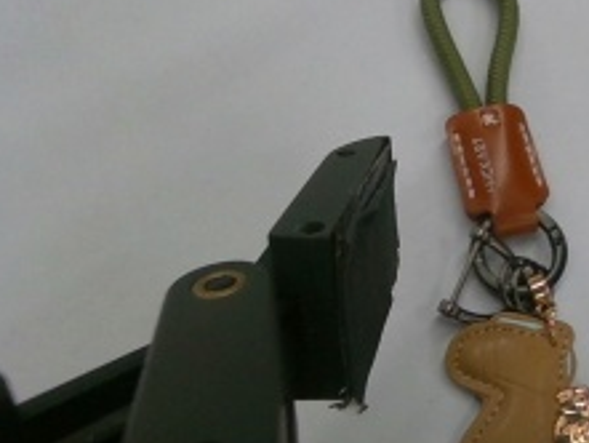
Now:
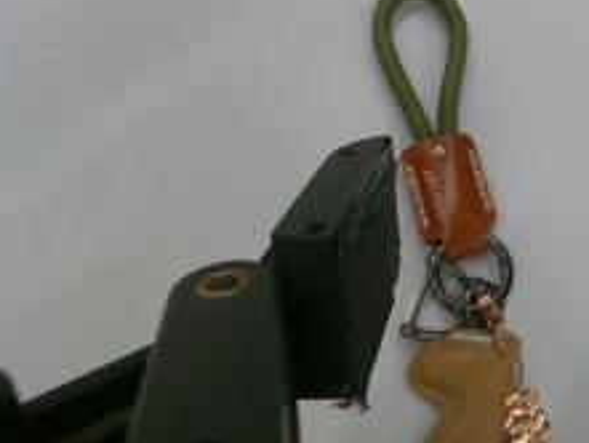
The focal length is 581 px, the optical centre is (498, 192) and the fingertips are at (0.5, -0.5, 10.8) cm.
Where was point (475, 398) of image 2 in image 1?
[523, 392]
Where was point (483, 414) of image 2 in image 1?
[531, 412]
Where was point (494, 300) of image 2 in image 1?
[545, 283]
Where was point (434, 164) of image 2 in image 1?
[484, 132]
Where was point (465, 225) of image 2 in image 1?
[514, 200]
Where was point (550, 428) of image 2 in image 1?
out of view
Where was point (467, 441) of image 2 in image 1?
[512, 442]
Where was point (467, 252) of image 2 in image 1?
[516, 229]
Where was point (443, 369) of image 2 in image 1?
[487, 356]
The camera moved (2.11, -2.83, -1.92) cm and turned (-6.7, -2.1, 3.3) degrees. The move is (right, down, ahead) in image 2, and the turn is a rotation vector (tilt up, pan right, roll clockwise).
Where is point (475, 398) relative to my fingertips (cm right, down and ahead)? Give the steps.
Match in image 1: (523, 392)
Lens distortion: small
Without the rotation = (523, 392) rotated by (6.7, 2.1, -3.3) degrees = (552, 317)
Disparity in y = 317 - 398 = -81 px
Pixels from centre = 317 - 192 = 125 px
Depth = (focal length · move down - pixels from centre · move ahead) / disparity = (581 · (-2.83) - 125 · (-1.92)) / (-81) = (-1644.23 - (-240)) / (-81) = -1404.23 / (-81) = 17.3 cm
Right of the camera = (x - centre x) · depth / focal length = (475 - 498) · 17.3 / 581 = -0.7 cm
Down from the camera = (y - centre y) · depth / focal length = (398 - 192) · 17.3 / 581 = 6.1 cm
From the fingertips = (right, down, depth) - fingertips = (-0.7, 6.1, 17.3) - (0.5, -0.5, 10.8) = (-1.2, 6.6, 6.5) cm
If I closed now, would that point be between the fingertips? no
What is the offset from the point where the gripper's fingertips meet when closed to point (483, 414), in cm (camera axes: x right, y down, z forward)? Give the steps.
Match in image 1: (531, 412)
Lens distortion: small
Without the rotation = (531, 412) rotated by (6.7, 2.1, -3.3) degrees = (561, 335)
Disparity in y = 335 - 414 = -79 px
Pixels from centre = 335 - 192 = 143 px
Depth = (focal length · move down - pixels from centre · move ahead) / disparity = (581 · (-2.83) - 143 · (-1.92)) / (-79) = (-1644.23 - (-274.56)) / (-79) = -1369.67 / (-79) = 17.3 cm
Right of the camera = (x - centre x) · depth / focal length = (483 - 498) · 17.3 / 581 = -0.4 cm
Down from the camera = (y - centre y) · depth / focal length = (414 - 192) · 17.3 / 581 = 6.6 cm
From the fingertips = (right, down, depth) - fingertips = (-0.4, 6.6, 17.3) - (0.5, -0.5, 10.8) = (-0.9, 7.1, 6.5) cm
If I closed now, would that point be between the fingertips? no
